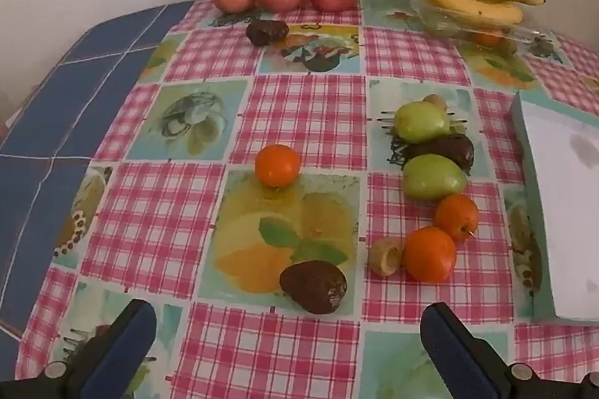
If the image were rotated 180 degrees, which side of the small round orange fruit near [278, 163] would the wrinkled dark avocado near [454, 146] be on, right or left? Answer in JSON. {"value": "left"}
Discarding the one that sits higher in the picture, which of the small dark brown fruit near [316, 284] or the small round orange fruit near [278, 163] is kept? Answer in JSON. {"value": "the small dark brown fruit"}
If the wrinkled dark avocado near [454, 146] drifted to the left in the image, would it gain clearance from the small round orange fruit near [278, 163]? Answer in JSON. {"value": "no"}
